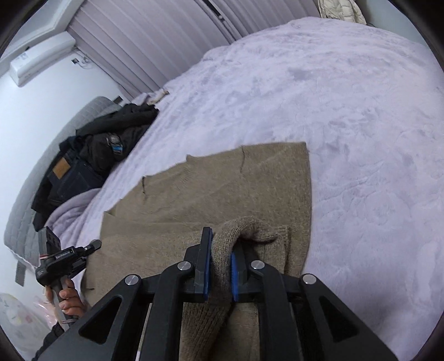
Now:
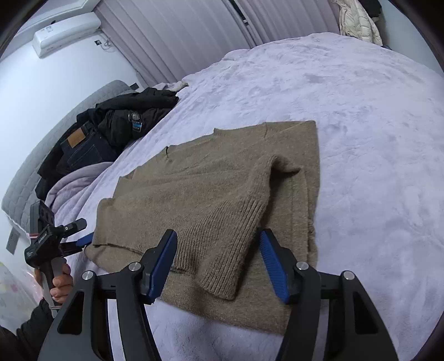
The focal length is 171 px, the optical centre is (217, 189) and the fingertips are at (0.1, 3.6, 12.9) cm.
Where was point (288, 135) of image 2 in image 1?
[269, 169]
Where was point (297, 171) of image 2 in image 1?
[274, 240]
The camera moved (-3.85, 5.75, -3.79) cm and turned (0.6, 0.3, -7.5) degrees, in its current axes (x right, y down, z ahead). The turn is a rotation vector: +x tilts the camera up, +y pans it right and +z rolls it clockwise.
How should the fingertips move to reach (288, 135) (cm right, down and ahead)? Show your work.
Same point in image 1: (269, 169)
Lens distortion: too large to triangulate
Estimated depth ≈ 19.6 cm
Right of the camera ≈ 9.0 cm
Down from the camera ≈ -6.8 cm
Offset = (right, down, depth) - fingertips = (9.0, -6.8, 19.6) - (0.1, 3.6, 12.9) = (8.9, -10.4, 6.7) cm
Between the fingers? no
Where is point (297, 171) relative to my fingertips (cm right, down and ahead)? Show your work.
Same point in image 1: (274, 240)
Lens distortion: small
Without the rotation = (274, 240) rotated by (-0.6, -0.3, 7.5) degrees = (266, 249)
Disparity in y = 249 - 171 = 78 px
Pixels from centre = 249 - 189 = 60 px
Depth = (focal length * move down - pixels from centre * move ahead) / disparity = (171 * 5.75 - 60 * (-3.79)) / 78 = (983.25 - (-227.4)) / 78 = 1210.65 / 78 = 15.5 cm
Right of the camera ≈ 7.9 cm
Down from the camera ≈ -1.7 cm
Offset = (right, down, depth) - fingertips = (7.9, -1.7, 15.5) - (0.1, 3.6, 12.9) = (7.8, -5.3, 2.6) cm
Between the fingers? no
